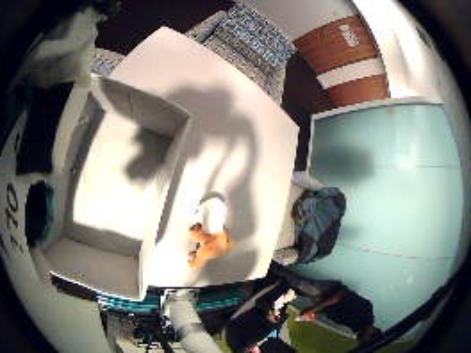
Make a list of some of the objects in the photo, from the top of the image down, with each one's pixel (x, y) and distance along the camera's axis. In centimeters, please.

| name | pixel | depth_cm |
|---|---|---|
| dark gray bag | [316, 214] | 125.7 |
| orange and white plush toy | [211, 239] | 31.7 |

